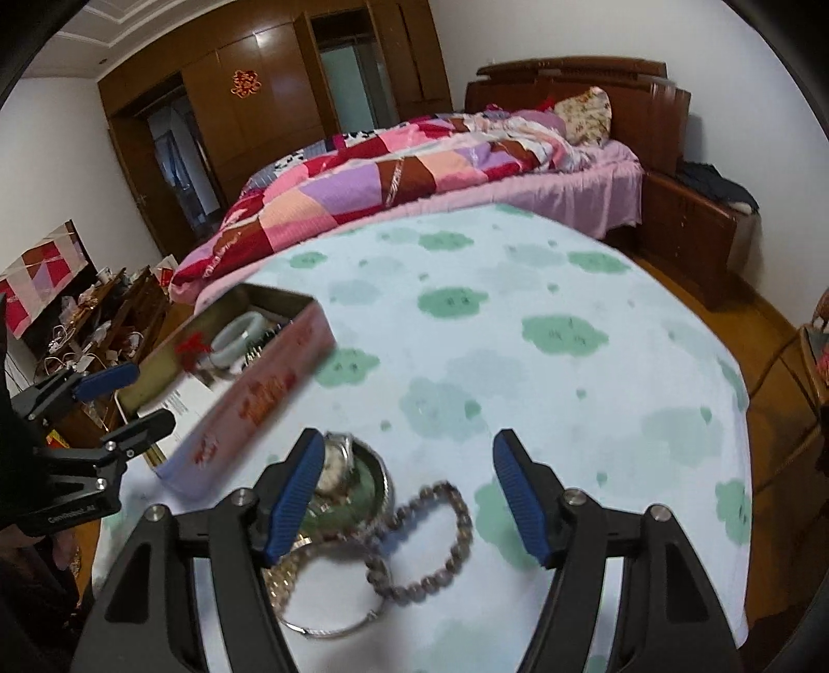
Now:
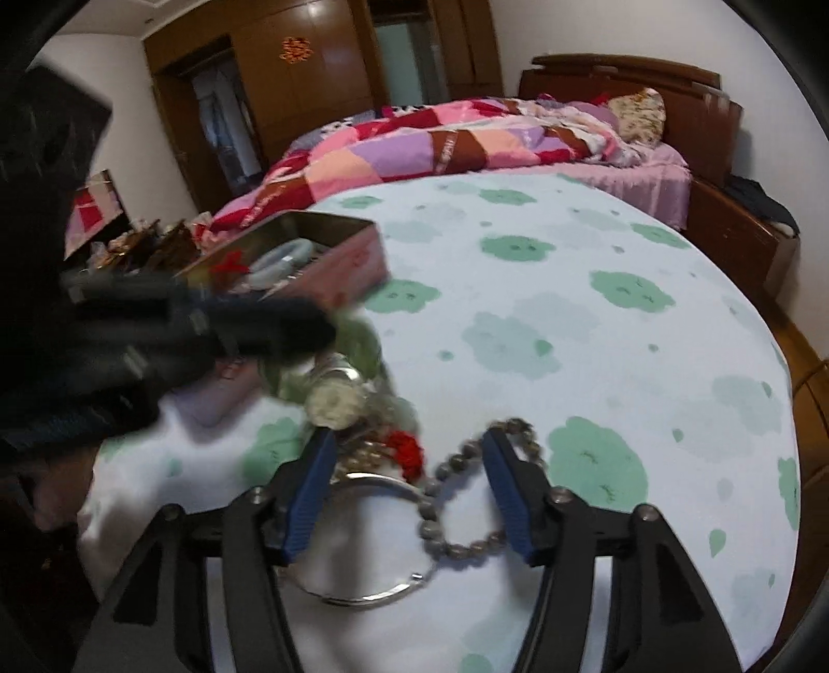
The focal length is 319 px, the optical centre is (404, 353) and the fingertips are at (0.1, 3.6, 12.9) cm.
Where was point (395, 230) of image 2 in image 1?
[339, 291]
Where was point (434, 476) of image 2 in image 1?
[376, 535]
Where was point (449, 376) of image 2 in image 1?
[387, 446]
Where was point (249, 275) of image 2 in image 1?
[212, 354]
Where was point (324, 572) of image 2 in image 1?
[293, 609]
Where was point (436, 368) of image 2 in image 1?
[376, 439]
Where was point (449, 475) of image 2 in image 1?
[388, 534]
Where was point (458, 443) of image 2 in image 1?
[395, 507]
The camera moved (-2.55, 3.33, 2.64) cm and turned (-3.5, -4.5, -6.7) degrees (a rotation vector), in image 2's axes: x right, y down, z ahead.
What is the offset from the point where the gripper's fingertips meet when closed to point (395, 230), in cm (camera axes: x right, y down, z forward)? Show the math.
Match in image 1: (339, 291)
Lens distortion: too large to triangulate
Depth ~ 31.5 cm
Right of the camera ~ -1.0 cm
Down from the camera ~ -12.9 cm
Offset = (right, down, depth) - fingertips = (-1.0, -12.9, 31.5) - (0.1, 3.6, 12.9) = (-1.1, -16.5, 18.6) cm
Between the fingers? no
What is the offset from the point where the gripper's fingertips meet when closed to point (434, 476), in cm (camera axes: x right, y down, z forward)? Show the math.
Match in image 1: (376, 535)
Lens distortion: too large to triangulate
Depth ~ 12.9 cm
Right of the camera ~ 1.3 cm
Down from the camera ~ 5.3 cm
Offset = (right, down, depth) - fingertips = (1.3, 5.3, 12.9) - (0.1, 3.6, 12.9) = (1.2, 1.7, 0.0) cm
Between the fingers? maybe
